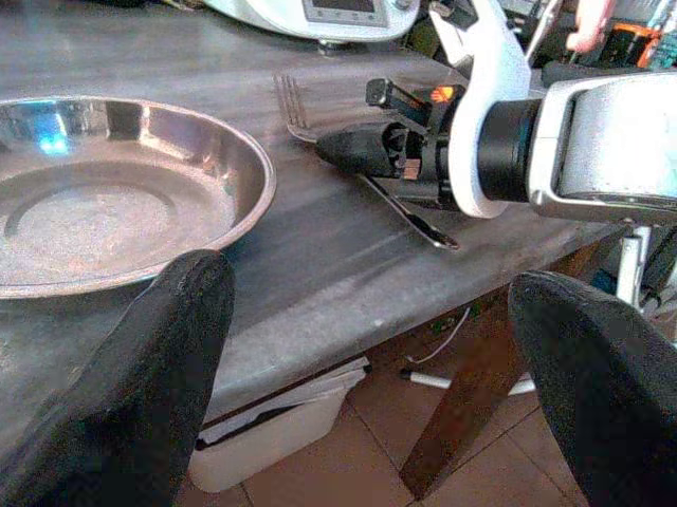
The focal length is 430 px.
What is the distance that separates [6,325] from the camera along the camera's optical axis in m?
0.155

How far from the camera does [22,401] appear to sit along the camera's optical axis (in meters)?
0.139

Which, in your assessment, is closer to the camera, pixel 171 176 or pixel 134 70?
pixel 171 176

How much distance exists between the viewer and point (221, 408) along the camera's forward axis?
0.155 metres

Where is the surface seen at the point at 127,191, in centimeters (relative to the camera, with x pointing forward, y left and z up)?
(22.3, 11.2, 3.3)

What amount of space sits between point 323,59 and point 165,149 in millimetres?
316

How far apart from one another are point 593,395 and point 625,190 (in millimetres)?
112

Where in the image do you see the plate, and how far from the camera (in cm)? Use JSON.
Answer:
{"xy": [107, 202], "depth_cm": 21.7}

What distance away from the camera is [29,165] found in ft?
0.700

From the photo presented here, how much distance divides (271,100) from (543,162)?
25.7 cm

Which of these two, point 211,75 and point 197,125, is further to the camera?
point 211,75

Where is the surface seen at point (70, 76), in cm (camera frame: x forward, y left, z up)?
(34.0, 21.8, 14.3)

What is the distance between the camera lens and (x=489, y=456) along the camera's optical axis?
934 millimetres

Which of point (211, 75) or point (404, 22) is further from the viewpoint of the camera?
point (404, 22)

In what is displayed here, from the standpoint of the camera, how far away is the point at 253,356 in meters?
0.168

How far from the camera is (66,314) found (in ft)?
0.535

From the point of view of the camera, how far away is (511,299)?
0.104 m
